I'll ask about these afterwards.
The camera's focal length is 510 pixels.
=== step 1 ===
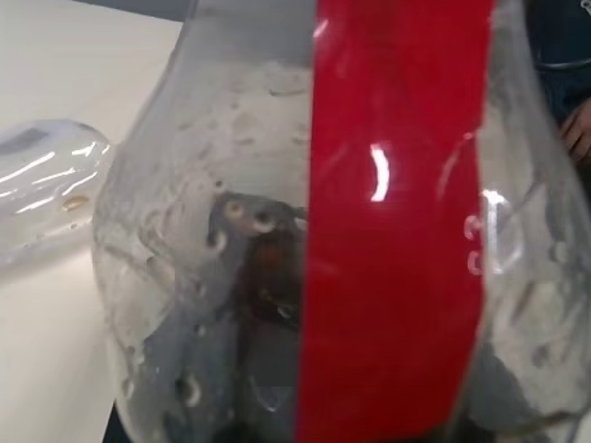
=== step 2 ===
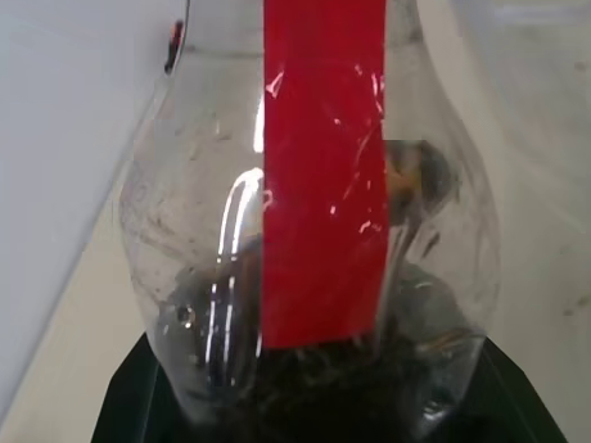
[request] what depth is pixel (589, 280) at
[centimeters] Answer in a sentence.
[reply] I'd say 21.2 cm.
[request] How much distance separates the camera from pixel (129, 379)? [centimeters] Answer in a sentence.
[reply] That's 6.7 cm.
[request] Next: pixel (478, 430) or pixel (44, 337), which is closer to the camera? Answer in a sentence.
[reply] Pixel (478, 430) is in front.
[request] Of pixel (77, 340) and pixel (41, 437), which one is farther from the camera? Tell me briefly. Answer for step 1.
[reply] Looks like pixel (77, 340).
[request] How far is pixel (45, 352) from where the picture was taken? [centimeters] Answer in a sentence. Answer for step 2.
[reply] Pixel (45, 352) sits about 51.8 cm away.
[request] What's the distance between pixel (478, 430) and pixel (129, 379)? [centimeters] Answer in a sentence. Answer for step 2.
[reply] It comes to 4.7 cm.
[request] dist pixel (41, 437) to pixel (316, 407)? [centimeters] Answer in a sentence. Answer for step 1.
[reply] It's about 17.4 cm.
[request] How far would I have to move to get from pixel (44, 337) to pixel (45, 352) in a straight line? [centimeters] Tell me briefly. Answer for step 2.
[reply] Roughly 2.8 cm in a straight line.
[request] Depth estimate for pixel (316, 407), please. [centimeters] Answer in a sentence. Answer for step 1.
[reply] It's roughly 7.2 cm from the lens.
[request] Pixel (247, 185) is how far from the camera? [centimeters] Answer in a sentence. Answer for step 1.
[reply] Pixel (247, 185) sits about 16.6 cm away.
